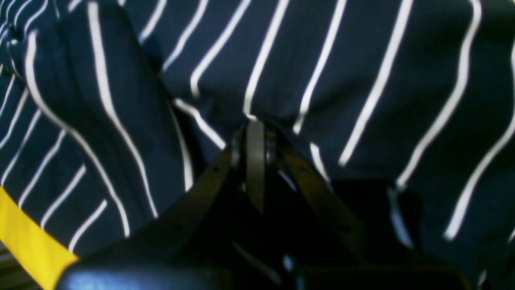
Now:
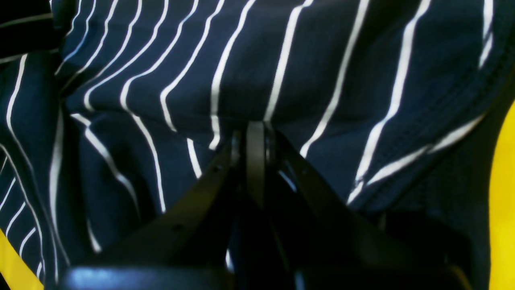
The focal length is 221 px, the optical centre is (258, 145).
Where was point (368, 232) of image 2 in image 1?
on the gripper
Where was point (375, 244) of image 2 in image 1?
on the gripper
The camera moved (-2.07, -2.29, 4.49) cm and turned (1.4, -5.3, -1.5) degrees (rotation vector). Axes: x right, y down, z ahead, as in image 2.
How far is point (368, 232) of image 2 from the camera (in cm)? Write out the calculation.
Same point in image 1: it moves with the camera, so can't triangulate
Estimated depth ≈ 5.2 cm
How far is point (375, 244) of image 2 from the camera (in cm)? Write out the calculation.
Same point in image 1: it moves with the camera, so can't triangulate
Estimated depth ≈ 4.8 cm
